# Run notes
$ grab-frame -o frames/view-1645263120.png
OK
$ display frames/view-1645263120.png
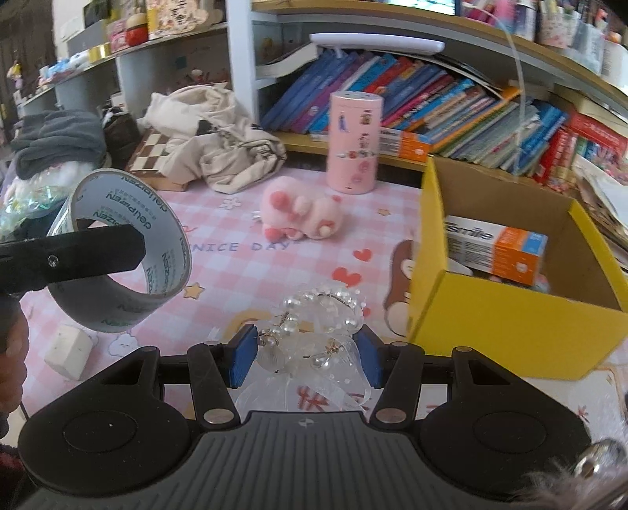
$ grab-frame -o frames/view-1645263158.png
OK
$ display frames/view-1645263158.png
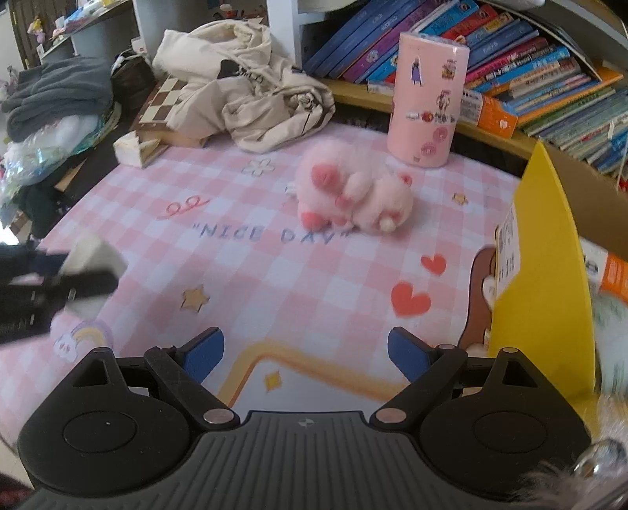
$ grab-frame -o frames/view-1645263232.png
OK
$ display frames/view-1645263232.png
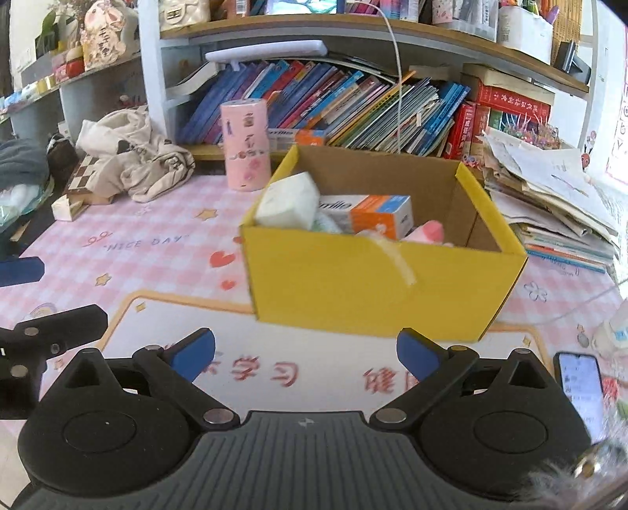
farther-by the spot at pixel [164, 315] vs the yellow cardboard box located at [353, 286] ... 6.0 centimeters
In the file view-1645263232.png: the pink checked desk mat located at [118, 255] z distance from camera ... 38.2 centimeters
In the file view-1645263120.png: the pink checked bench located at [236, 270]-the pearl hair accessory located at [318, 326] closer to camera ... the pearl hair accessory
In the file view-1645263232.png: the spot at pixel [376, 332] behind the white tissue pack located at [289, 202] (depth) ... 4.5 centimeters
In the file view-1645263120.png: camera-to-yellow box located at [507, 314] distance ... 17.9 centimeters
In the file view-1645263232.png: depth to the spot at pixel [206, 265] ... 36.6 centimeters
